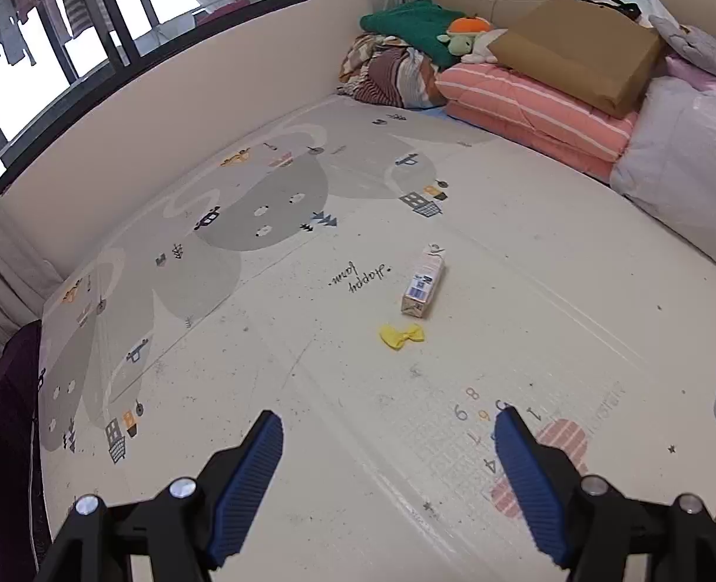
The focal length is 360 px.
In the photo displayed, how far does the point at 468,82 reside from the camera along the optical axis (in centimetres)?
86.4

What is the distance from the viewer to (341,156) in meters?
0.993

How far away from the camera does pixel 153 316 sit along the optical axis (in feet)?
2.480

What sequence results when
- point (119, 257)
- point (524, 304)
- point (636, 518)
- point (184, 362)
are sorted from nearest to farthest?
point (636, 518)
point (524, 304)
point (184, 362)
point (119, 257)

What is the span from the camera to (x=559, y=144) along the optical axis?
74.1cm

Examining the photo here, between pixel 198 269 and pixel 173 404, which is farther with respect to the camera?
pixel 198 269

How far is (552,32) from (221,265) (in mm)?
1007

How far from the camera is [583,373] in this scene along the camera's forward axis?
0.444 meters

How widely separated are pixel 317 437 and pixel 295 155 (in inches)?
34.59

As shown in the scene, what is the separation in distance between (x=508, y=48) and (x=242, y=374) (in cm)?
98.3

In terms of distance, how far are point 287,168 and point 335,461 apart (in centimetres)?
85.1

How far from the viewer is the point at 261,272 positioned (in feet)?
2.419

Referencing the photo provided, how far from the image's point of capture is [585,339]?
0.476 meters

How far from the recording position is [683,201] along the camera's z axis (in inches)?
19.21

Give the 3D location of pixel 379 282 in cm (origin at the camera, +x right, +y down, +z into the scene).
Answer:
(3.8, -1.5, 64.4)

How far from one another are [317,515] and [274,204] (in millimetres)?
740

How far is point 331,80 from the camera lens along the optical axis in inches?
54.58

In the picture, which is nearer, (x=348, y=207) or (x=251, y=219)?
(x=348, y=207)

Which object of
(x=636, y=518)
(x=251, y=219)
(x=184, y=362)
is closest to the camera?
(x=636, y=518)

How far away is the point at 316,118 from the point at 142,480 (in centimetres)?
125.9

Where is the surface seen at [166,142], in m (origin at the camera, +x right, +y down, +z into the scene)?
(-0.752, -0.591, 1.189)

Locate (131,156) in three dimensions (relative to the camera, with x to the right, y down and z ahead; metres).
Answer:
(-0.882, -0.534, 1.135)

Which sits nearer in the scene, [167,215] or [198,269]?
[198,269]
